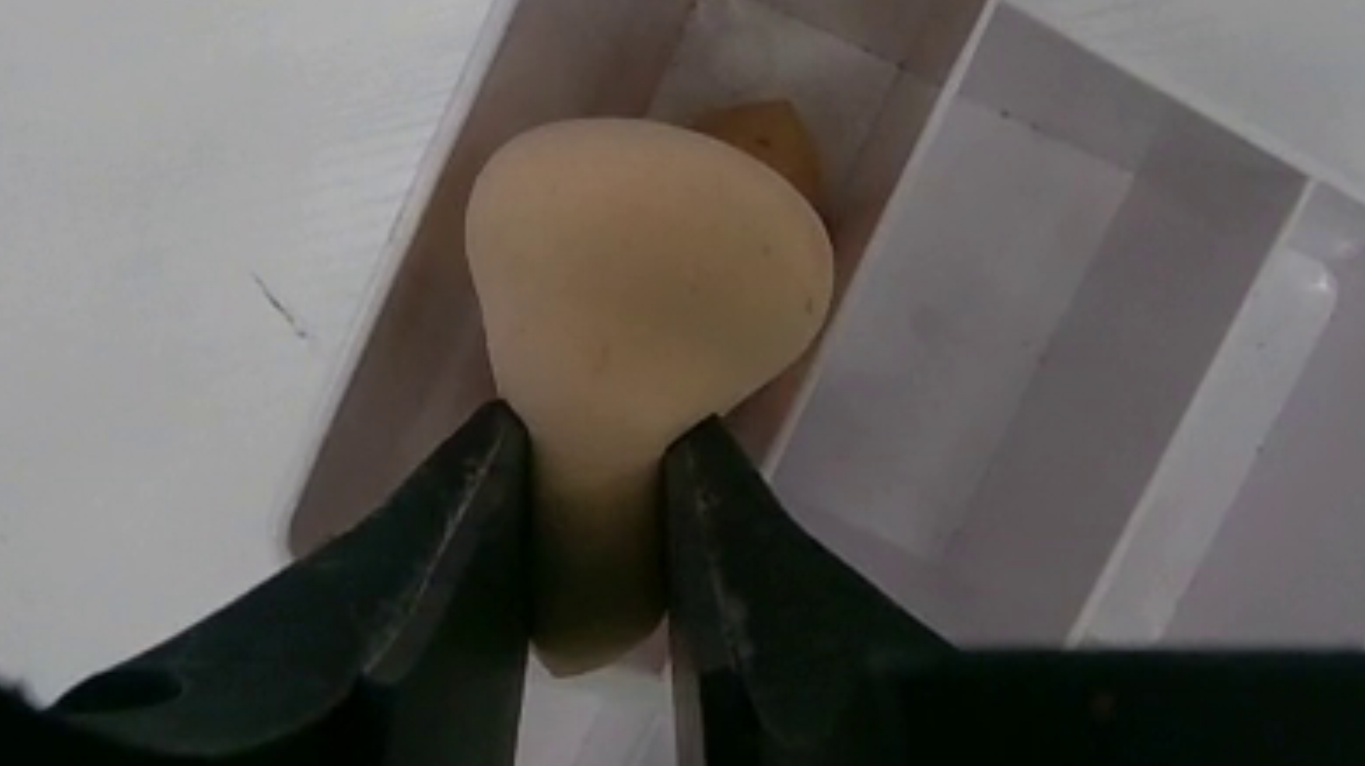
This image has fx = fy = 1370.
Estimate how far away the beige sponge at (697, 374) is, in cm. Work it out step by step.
Actual size ≈ 2.9 cm
Edges: (513, 407), (802, 356)
Apparent size = sqrt((802 - 513)^2 + (407 - 356)^2) = 293 px
Distance = focal length * actual size / apparent size = 1370 * 2.9 / 293 = 13.6 cm
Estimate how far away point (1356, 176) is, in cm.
26.4
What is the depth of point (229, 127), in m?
0.290
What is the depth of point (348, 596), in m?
0.091
